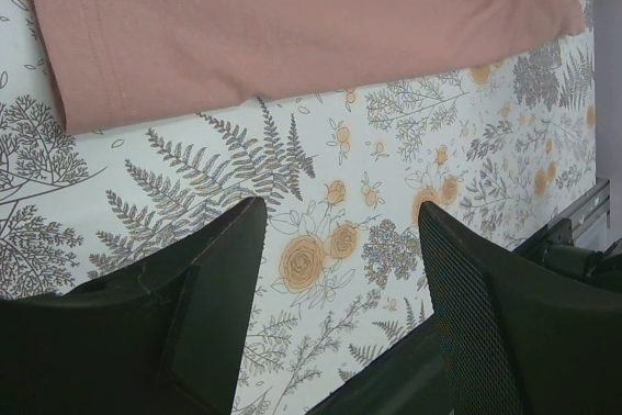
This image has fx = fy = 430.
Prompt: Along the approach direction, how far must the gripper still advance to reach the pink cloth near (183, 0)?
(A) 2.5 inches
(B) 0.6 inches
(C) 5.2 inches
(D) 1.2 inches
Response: C

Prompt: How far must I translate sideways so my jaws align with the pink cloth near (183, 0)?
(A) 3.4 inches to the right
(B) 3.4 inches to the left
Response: B

